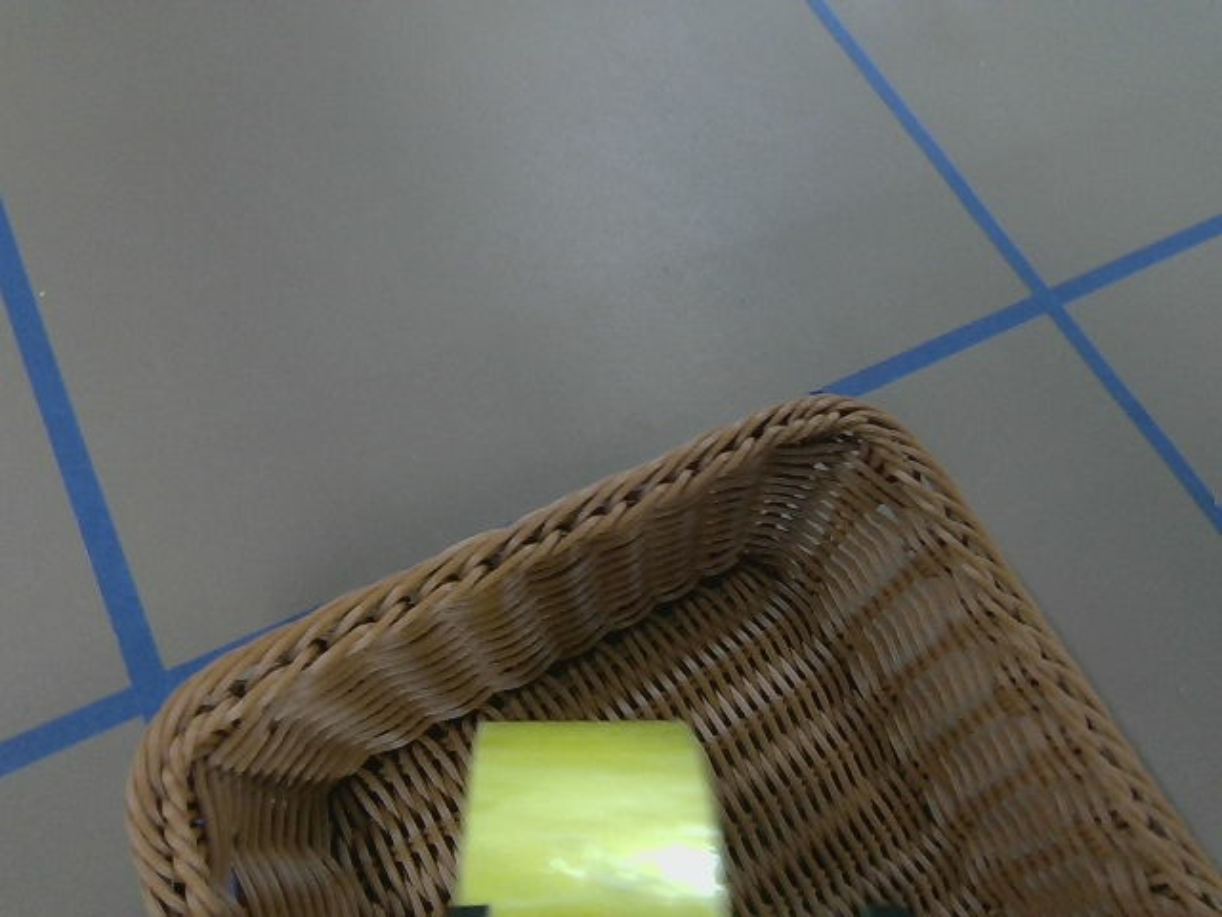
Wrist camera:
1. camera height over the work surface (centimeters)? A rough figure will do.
The camera is at 31 centimeters.
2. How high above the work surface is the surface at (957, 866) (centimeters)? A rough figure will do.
Its height is 2 centimeters.
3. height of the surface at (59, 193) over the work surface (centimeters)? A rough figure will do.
It's 0 centimeters up.
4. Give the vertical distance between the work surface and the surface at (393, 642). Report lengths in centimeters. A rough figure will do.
It's 6 centimeters up.
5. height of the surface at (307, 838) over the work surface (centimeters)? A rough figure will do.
It's 2 centimeters up.
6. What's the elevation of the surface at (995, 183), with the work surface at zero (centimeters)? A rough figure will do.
Its height is 0 centimeters.
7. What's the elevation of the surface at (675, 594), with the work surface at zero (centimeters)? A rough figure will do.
Its height is 2 centimeters.
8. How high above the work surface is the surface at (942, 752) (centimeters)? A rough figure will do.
It's 3 centimeters up.
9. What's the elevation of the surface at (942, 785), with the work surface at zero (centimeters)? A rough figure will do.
It's 3 centimeters up.
